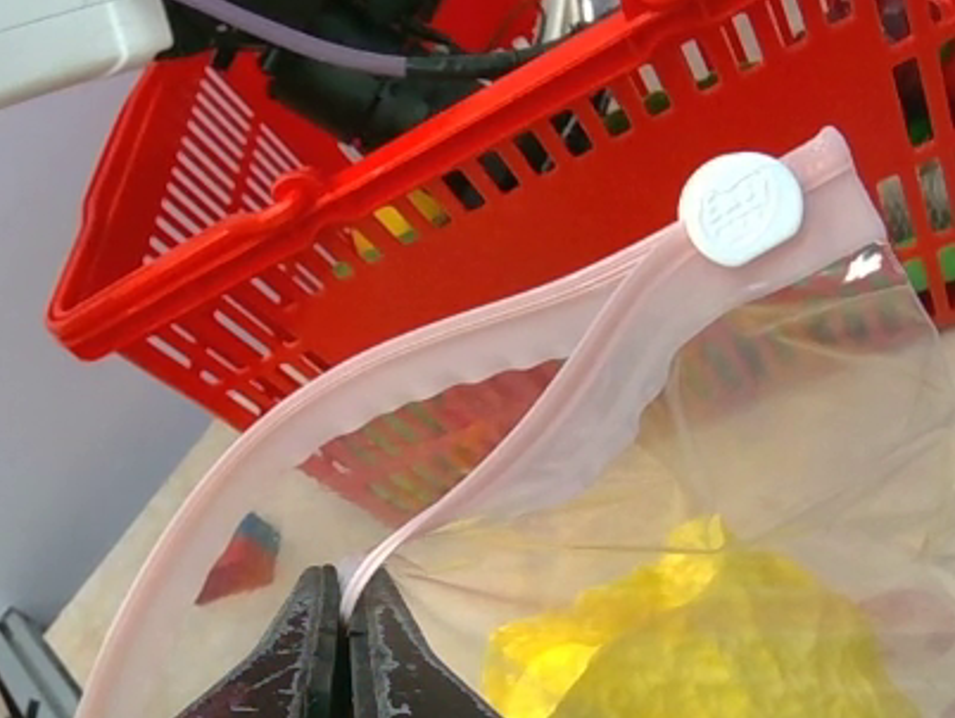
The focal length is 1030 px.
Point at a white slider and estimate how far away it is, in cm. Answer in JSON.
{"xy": [742, 208], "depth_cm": 14.1}
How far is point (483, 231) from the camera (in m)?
0.416
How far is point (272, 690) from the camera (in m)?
0.097
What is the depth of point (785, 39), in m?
0.360
